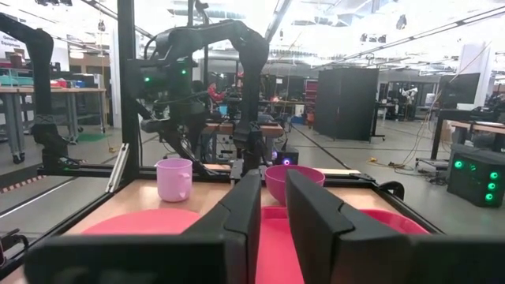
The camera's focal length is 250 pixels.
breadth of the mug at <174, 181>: 8 cm
